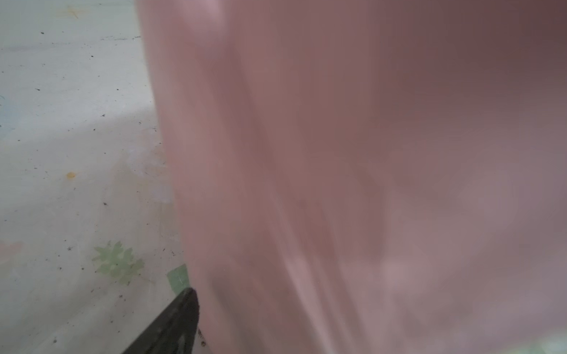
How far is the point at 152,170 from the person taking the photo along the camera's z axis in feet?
0.734

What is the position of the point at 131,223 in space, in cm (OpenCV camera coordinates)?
(-11.7, 3.3, 19.3)

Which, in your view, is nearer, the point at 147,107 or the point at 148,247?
the point at 148,247

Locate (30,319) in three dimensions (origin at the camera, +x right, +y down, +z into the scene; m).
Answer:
(-0.146, 0.077, 0.150)

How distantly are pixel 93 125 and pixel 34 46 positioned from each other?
14.2cm

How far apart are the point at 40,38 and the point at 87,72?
0.079 metres

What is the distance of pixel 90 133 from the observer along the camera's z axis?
22.9 centimetres

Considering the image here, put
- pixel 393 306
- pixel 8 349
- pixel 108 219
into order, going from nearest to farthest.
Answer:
pixel 393 306, pixel 8 349, pixel 108 219

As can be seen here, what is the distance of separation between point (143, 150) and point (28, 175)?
79 mm

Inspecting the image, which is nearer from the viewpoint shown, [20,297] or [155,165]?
[20,297]

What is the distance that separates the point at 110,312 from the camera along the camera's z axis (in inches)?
6.32

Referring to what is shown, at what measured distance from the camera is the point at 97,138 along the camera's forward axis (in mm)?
229

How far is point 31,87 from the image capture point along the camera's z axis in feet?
0.793

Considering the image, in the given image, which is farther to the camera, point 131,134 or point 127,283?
point 131,134

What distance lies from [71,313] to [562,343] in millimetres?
402

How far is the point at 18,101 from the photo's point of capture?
0.230m

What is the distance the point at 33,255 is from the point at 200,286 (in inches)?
4.94

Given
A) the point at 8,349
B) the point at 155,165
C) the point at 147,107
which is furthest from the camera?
the point at 147,107

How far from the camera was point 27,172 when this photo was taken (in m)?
0.196

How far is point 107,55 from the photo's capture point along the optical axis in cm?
29.8

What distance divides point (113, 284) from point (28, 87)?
0.215m

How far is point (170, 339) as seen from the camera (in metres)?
0.077

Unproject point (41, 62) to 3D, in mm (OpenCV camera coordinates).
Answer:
(-260, -116, 264)
